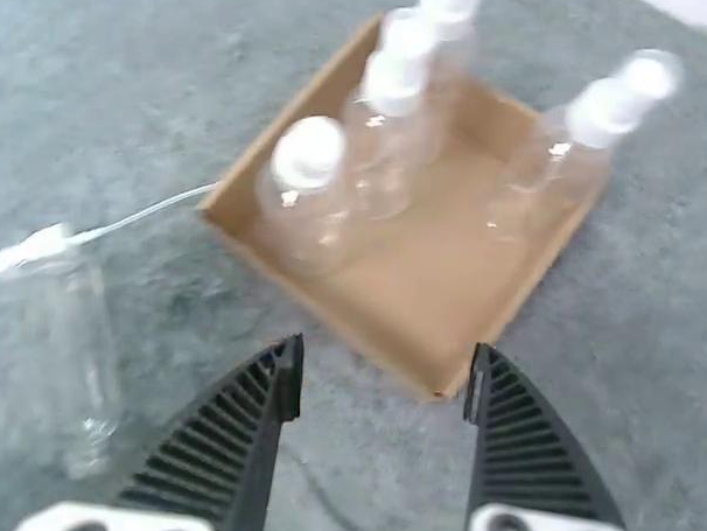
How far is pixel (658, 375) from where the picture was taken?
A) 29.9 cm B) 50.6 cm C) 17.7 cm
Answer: A) 29.9 cm
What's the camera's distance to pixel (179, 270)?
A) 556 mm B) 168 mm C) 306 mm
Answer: C) 306 mm
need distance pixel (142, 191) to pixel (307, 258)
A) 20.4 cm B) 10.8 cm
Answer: B) 10.8 cm
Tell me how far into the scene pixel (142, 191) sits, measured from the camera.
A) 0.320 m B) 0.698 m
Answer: A) 0.320 m
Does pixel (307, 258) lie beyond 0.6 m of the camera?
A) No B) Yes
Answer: A) No
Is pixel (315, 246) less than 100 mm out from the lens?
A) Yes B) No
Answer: B) No
